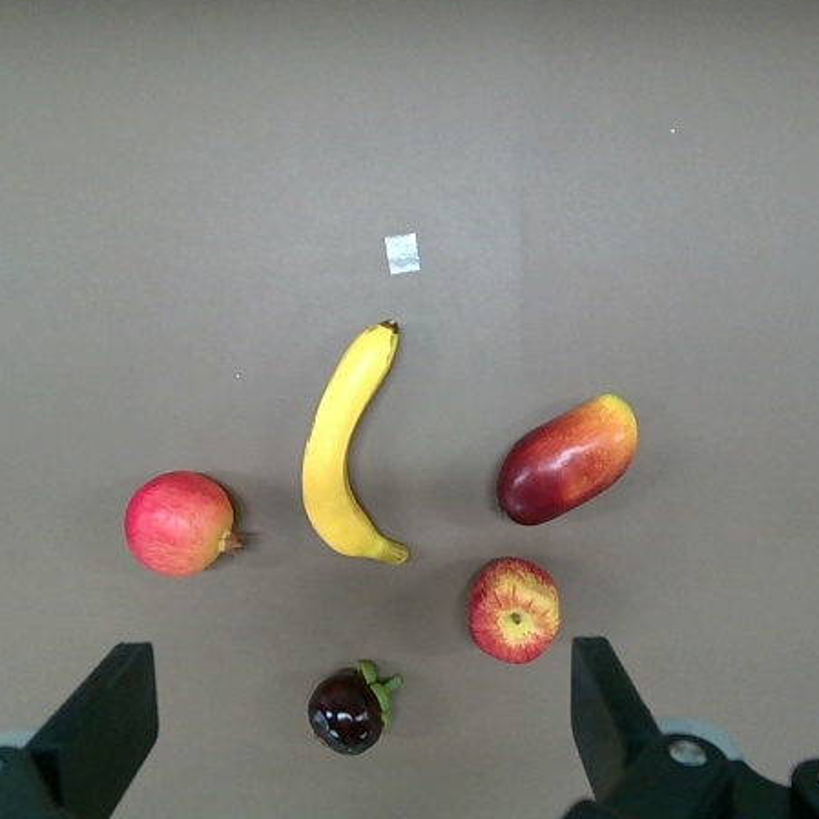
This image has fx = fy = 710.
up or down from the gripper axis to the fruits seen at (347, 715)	down
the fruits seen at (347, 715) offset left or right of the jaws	left: 0.04 m
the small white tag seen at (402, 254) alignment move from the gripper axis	right: 0.00 m and up: 0.13 m
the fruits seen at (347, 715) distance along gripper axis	0.33 m
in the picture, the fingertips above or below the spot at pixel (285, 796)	above
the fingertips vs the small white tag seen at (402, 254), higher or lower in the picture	lower
